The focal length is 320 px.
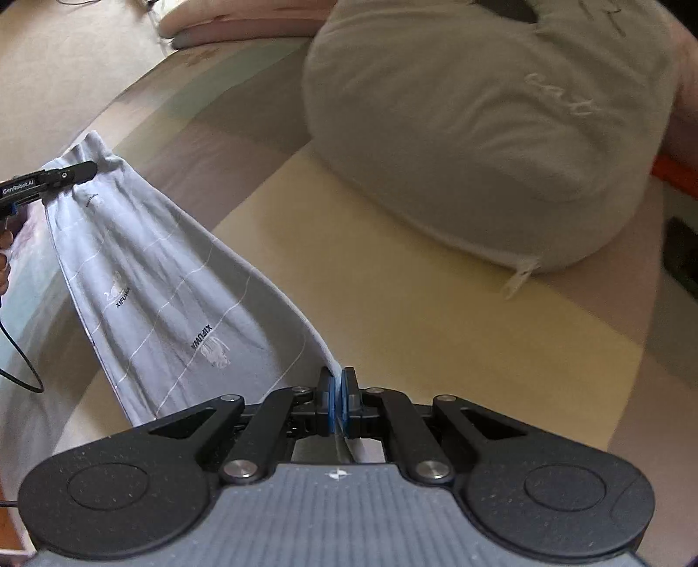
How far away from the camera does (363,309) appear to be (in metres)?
0.231

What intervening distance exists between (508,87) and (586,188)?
0.082m

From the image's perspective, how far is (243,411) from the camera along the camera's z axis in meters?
0.090

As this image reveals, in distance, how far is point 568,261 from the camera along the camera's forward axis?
178mm

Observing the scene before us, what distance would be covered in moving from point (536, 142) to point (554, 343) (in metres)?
0.133

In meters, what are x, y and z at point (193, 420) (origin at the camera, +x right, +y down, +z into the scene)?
(-0.040, 0.033, 0.079)

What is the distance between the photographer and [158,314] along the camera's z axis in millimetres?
198

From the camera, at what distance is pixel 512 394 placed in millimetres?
184

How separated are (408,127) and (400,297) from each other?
124 mm

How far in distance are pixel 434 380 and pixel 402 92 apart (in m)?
0.207

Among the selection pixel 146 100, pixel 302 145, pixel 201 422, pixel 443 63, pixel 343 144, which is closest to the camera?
pixel 201 422

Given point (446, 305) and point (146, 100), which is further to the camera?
point (146, 100)

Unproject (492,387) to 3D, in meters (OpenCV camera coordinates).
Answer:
(0.098, 0.057, 0.189)

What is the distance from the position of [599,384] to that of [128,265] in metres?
0.355

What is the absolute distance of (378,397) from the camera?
100 millimetres

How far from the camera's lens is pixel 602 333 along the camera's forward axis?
181 millimetres

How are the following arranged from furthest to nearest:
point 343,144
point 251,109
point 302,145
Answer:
point 251,109
point 302,145
point 343,144

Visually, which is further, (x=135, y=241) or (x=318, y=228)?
(x=318, y=228)

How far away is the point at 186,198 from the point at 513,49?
349mm

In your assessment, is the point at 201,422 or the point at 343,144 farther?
the point at 343,144

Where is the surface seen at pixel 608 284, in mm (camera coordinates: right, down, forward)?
(213, -13, 192)

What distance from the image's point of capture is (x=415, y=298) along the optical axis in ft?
0.742

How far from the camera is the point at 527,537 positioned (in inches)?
1.38
